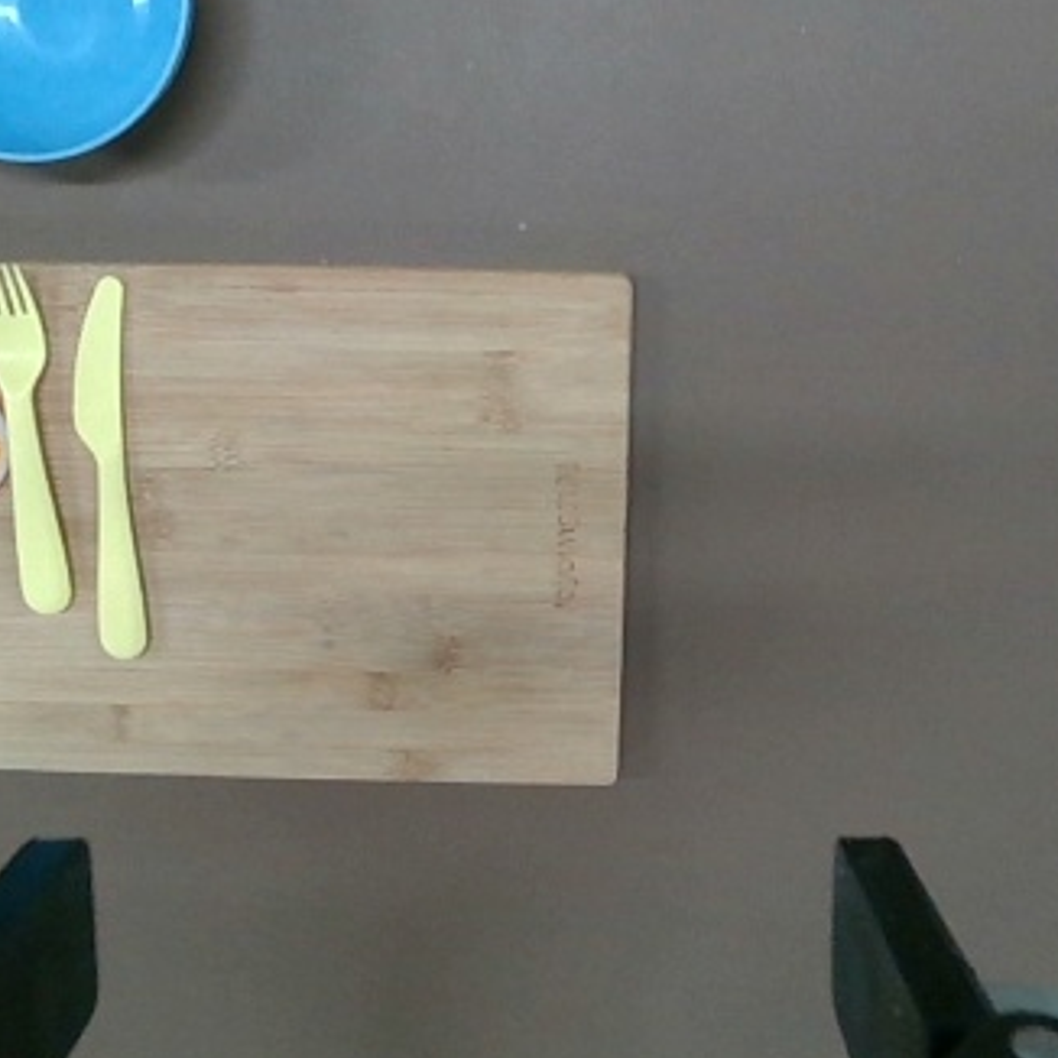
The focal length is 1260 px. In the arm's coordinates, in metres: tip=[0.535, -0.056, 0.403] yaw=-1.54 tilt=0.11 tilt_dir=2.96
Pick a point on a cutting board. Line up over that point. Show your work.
Cutting board: at (381, 455)
Spot straight below the gripper: (543, 355)
Gap right in the picture ≈ -0.072 m
Gap up in the picture ≈ -0.043 m
Picture right, in the arm's axes = (cos(yaw), sin(yaw)) = (cos(-1.54), sin(-1.54)) = (0.031, -1.000)
Picture up, in the arm's axes = (-sin(yaw), cos(yaw)) = (1.000, 0.031)
Move = gap right * picture right + gap up * picture up = -0.072 * (0.031, -1.000) + (-0.043) * (1.000, 0.031) = (-0.045, 0.071) m
Goal = tip + move = (0.535, -0.056) + (-0.045, 0.071) = (0.490, 0.015) m
Length of the move = sqrt((-0.045)^2 + 0.071^2) = 0.084 m
Lined up to begin with (within 0.02 m)? 0.084 >= 0.02, so no
